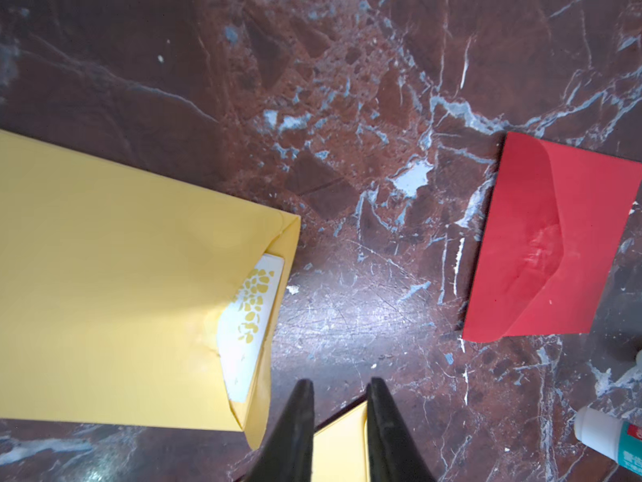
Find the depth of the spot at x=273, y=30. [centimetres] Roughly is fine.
It's about 11cm away.
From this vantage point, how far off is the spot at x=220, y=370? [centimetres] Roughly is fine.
13cm, roughly.
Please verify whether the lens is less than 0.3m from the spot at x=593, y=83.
Yes.
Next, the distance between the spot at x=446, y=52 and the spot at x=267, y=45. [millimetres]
Roughly 80mm in a straight line.
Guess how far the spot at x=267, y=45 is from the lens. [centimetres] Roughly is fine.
I'd estimate 11cm.
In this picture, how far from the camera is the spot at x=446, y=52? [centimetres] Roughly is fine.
Close to 12cm.
